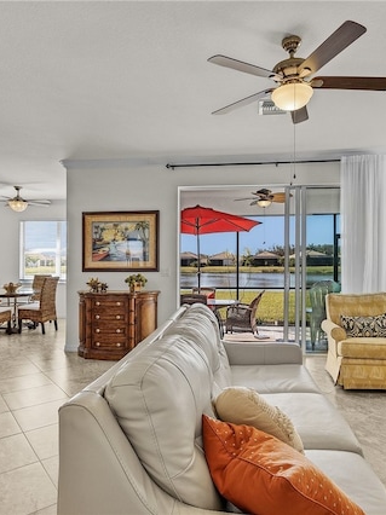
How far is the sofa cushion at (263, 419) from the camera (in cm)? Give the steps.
Endpoints: (212, 403), (301, 439)
Real span ≈ 34.6 cm
Apparent span = √((301 - 212)² + (439 - 403)²) = 96 px
Focal length ≈ 390 px
Distance from the camera = focal length · real span / apparent span = 390 · 34.6 / 96 = 140.6 cm
